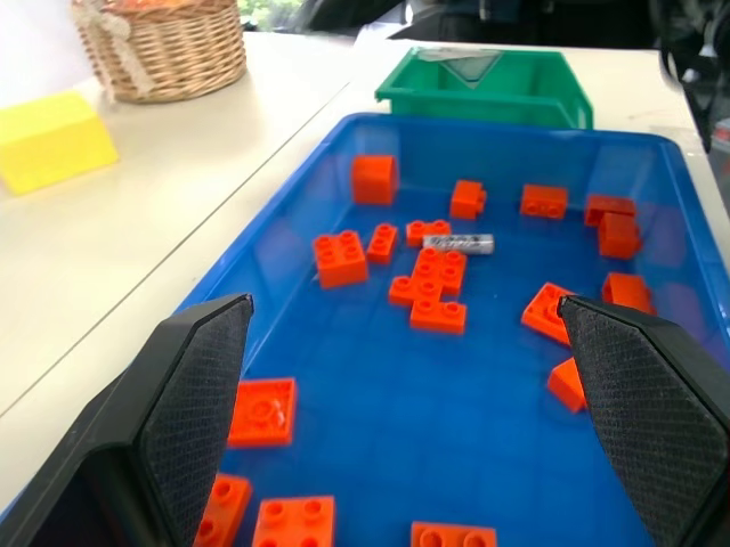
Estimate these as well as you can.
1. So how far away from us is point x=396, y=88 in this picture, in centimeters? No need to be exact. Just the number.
35
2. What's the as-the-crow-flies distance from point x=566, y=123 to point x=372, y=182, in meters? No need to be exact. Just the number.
0.14
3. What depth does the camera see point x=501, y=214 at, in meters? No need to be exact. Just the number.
0.33
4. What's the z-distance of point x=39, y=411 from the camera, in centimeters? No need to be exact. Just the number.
24
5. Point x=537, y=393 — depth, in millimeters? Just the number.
218
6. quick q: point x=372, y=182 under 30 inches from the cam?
yes
